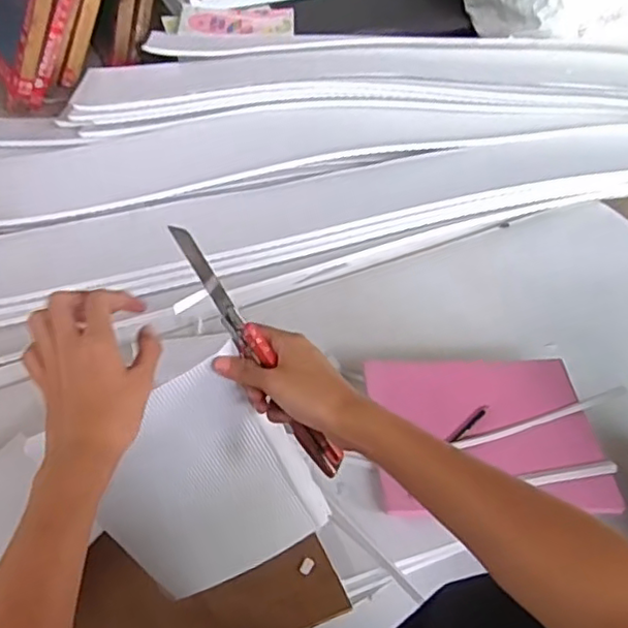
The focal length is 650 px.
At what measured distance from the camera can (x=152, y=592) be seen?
25.75 inches

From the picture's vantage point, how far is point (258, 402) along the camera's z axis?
474mm

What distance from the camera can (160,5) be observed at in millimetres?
1589

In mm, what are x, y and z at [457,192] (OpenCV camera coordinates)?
(273, -233, 1303)

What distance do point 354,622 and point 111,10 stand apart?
1387 mm

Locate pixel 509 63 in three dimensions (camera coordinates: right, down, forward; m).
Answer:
(0.374, -0.484, 1.328)

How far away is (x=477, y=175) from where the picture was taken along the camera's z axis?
50.55 inches

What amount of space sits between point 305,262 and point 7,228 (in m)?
0.535

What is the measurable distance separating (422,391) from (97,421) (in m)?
0.553

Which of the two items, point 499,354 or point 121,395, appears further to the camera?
point 499,354

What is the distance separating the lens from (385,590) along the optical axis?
0.689 m

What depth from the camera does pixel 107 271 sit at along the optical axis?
1.123 meters

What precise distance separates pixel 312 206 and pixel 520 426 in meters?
0.636

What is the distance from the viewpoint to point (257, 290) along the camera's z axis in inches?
42.85

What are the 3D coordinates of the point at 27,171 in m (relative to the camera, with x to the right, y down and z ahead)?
(-0.548, -0.270, 1.194)

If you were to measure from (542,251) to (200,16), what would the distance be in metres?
0.971

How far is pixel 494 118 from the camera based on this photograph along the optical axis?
1367 millimetres

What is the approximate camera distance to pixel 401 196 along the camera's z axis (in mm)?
1307

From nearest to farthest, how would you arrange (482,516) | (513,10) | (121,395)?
(482,516), (121,395), (513,10)

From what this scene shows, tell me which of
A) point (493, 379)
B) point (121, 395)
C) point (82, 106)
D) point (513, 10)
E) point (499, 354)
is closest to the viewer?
point (121, 395)

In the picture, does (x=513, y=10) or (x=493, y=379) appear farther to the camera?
(x=513, y=10)

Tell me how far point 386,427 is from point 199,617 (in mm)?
379
